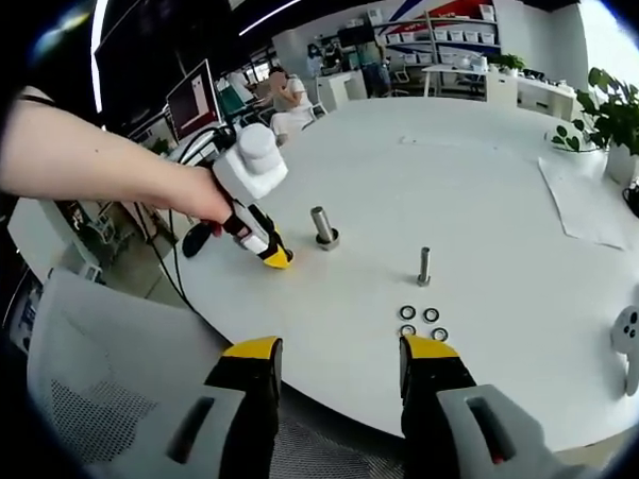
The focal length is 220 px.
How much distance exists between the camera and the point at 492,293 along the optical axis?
0.204 meters

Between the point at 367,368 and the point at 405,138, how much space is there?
1.859 ft

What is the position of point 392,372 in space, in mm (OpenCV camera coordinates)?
(73, 136, 192)

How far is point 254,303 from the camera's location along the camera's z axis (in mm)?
313

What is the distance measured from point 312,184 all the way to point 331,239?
0.701ft

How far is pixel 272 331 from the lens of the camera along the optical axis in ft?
0.889

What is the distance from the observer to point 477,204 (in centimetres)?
30.4

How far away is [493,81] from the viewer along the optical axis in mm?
1496

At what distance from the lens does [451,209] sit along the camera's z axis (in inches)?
12.46

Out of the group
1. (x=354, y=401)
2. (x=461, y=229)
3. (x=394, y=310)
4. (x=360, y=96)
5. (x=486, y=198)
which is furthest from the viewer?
(x=360, y=96)

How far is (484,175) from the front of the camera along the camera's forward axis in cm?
34.8

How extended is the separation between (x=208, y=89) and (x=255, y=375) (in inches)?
31.43

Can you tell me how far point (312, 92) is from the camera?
2.635 metres

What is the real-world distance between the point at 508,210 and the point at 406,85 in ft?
16.272

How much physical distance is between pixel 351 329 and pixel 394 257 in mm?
115

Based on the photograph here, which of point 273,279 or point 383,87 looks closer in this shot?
point 273,279

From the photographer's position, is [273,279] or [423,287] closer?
[423,287]

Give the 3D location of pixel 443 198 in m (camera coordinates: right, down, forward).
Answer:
(0.214, -0.072, 0.341)

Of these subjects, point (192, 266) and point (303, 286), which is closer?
point (303, 286)

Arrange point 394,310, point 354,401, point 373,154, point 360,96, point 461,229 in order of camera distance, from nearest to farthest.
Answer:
1. point 354,401
2. point 394,310
3. point 461,229
4. point 373,154
5. point 360,96

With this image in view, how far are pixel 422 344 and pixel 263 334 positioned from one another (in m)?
0.231

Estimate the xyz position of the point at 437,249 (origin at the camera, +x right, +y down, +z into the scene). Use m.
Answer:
(0.161, 0.013, 0.278)

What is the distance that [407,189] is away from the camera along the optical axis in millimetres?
385
